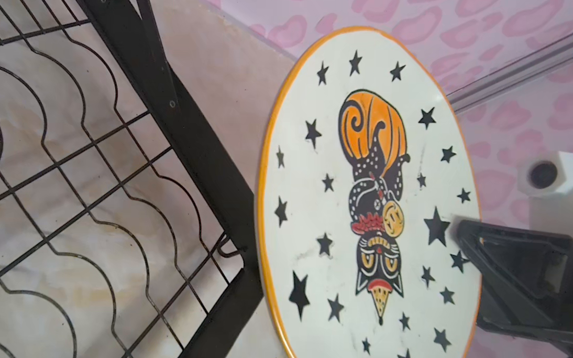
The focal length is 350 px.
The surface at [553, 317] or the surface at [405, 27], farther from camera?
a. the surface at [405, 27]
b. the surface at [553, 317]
a
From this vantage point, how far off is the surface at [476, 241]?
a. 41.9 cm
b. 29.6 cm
b
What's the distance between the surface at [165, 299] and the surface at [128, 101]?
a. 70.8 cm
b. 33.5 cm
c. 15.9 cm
c
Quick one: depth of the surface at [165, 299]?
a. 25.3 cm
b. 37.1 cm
a
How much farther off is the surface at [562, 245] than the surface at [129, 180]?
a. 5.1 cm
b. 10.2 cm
a
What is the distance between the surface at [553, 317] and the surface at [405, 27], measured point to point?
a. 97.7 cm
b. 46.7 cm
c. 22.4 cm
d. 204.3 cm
b
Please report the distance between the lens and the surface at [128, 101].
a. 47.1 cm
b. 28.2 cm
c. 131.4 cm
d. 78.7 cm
b
